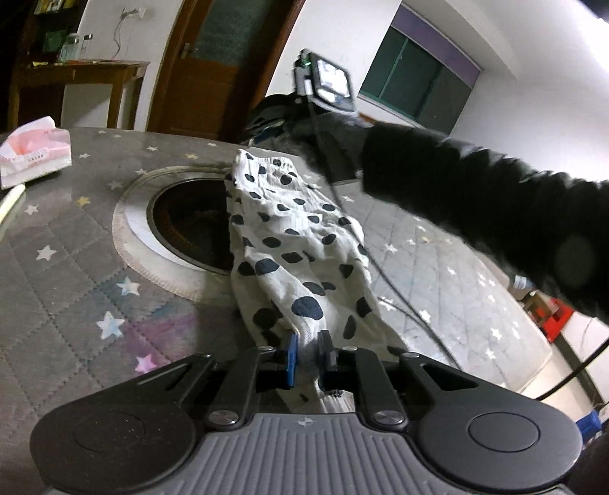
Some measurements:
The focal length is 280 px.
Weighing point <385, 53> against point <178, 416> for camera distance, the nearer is point <178, 416>.
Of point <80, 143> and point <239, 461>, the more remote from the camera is point <80, 143>.
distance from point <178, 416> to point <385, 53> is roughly 3.55 metres
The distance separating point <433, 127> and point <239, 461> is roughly 4.14 metres.
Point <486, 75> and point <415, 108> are 1.34 metres apart.
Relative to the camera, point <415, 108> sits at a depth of 3.02 metres.
